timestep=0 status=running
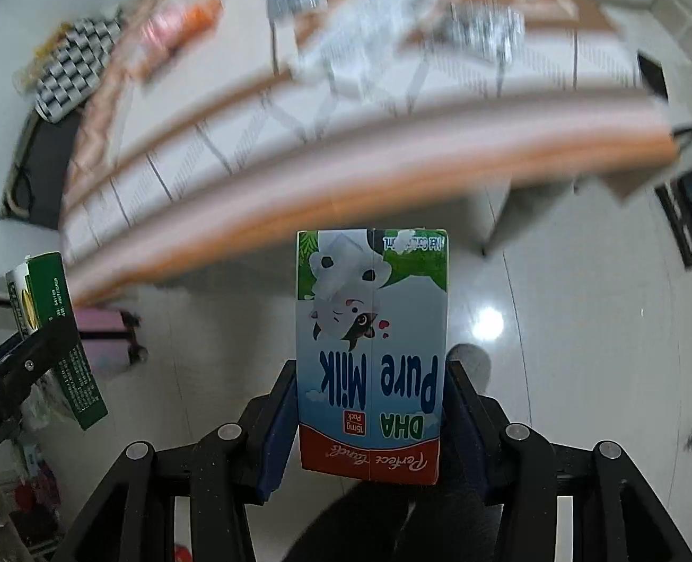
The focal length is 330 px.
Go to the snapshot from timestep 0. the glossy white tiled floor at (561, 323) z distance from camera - 742 mm.
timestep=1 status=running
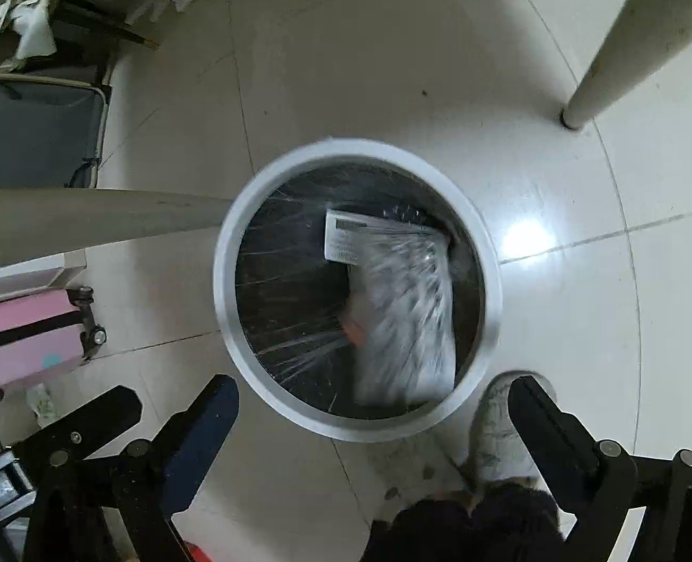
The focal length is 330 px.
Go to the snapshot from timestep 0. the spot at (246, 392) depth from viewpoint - 965 mm.
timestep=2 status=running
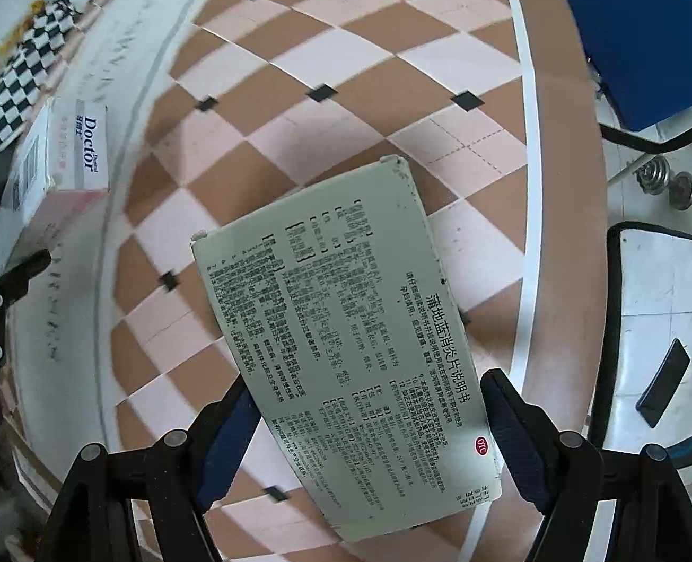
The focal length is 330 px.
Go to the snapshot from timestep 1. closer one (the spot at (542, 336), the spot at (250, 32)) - The spot at (542, 336).
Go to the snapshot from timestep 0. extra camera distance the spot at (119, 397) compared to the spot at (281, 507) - 261 mm.
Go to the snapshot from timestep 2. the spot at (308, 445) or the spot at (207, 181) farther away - The spot at (207, 181).
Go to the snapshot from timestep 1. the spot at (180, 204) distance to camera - 390 mm.
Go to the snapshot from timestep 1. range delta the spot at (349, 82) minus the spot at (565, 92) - 111 mm.
